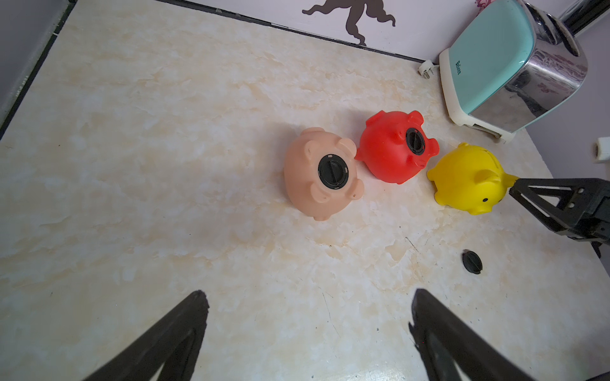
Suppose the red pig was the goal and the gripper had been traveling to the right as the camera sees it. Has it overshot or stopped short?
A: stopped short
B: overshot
A
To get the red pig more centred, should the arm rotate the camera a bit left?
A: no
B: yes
A
